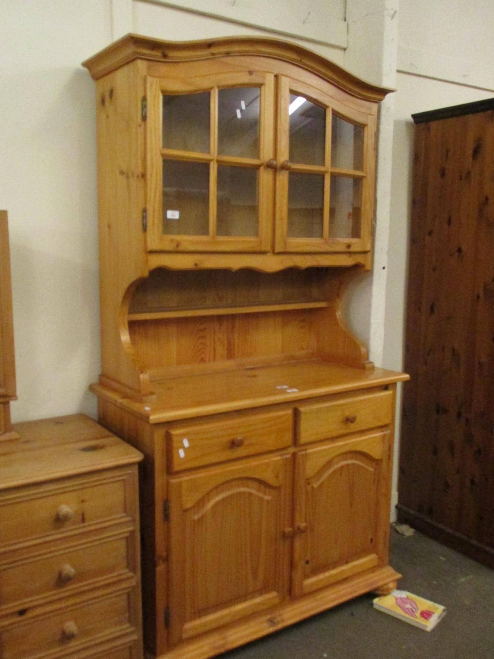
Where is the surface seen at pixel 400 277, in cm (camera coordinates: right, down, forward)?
(72, -25, 274)

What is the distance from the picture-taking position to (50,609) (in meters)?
1.49

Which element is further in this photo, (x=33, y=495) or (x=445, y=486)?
(x=445, y=486)

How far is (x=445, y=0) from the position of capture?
2.76 meters

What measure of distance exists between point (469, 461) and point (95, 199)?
6.20 feet

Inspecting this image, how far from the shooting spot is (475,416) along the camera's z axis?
8.24 ft

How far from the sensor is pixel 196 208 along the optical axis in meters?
1.76

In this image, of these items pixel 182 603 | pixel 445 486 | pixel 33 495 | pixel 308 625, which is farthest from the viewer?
pixel 445 486

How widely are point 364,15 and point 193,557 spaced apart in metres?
2.14

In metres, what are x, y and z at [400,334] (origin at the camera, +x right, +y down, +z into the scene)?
(0.73, 0.02, 2.78)

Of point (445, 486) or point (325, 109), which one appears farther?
point (445, 486)

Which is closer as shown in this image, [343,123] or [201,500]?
[201,500]

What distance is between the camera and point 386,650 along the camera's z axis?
195cm

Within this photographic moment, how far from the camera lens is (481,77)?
2.95 metres

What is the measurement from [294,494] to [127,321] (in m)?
0.80

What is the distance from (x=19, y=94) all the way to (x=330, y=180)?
3.46 ft

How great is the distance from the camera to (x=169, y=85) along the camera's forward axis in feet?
5.39

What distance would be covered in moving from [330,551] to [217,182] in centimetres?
134

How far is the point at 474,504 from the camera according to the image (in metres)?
2.54

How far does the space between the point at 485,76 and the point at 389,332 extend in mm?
1427

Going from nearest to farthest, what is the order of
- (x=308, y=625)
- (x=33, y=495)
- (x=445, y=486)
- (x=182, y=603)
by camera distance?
(x=33, y=495) < (x=182, y=603) < (x=308, y=625) < (x=445, y=486)

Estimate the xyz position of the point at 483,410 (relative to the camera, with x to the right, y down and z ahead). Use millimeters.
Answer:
(1001, 344, 2477)

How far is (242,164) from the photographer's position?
71.8 inches
